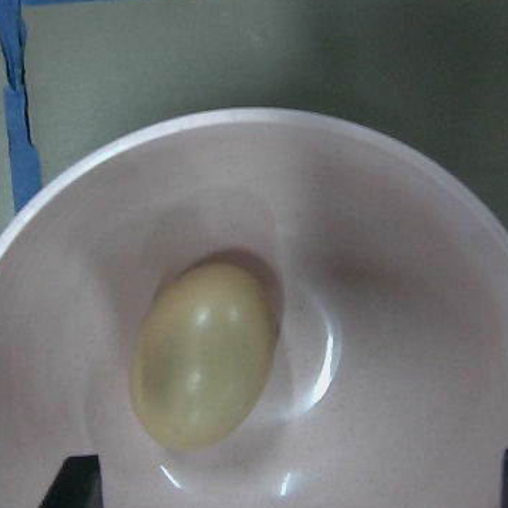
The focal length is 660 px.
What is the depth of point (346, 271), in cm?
21.4
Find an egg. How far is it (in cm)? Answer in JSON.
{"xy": [205, 346], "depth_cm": 19.4}
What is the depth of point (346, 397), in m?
0.221
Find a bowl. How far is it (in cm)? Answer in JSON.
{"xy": [417, 360], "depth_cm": 20.5}
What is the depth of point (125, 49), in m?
0.217
